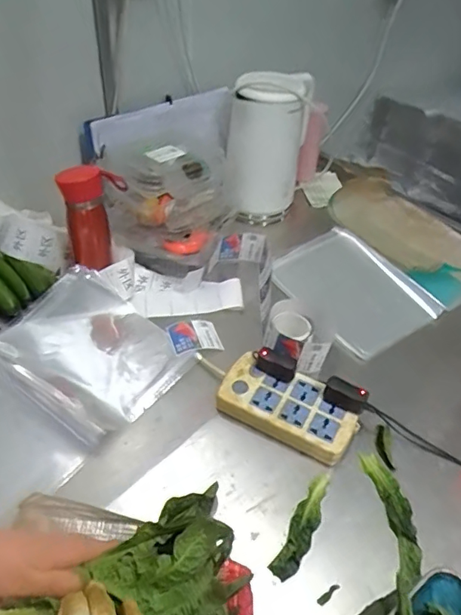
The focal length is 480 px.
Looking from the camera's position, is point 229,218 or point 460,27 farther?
point 460,27

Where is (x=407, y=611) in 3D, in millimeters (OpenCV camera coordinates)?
(143, 245, 386)

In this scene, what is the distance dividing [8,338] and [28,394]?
104 millimetres

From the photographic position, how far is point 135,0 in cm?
71.0

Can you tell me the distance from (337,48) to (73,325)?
0.852 m

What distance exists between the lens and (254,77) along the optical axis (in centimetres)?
82.2

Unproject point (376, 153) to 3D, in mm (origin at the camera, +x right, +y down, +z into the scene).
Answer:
(407, -430, 1333)

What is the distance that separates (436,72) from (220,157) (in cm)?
71.4

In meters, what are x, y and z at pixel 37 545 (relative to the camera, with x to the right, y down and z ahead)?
(-0.168, 0.207, 0.417)

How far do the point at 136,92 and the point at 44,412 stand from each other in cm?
57.3

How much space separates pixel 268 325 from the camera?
70.4cm

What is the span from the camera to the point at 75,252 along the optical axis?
78.8 cm

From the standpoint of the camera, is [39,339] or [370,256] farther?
[370,256]

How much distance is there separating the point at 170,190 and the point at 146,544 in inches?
20.64

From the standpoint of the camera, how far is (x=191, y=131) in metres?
0.850

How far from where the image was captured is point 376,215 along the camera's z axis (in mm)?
975

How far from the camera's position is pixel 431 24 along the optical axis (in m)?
1.109

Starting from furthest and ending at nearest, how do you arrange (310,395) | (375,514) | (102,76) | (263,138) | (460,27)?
(460,27) → (263,138) → (102,76) → (310,395) → (375,514)

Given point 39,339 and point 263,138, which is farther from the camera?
point 263,138

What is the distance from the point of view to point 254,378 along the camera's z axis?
659 mm

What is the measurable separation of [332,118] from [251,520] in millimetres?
972

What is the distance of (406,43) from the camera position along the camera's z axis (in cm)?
111.8

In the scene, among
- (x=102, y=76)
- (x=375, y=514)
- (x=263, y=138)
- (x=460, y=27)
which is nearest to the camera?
(x=375, y=514)
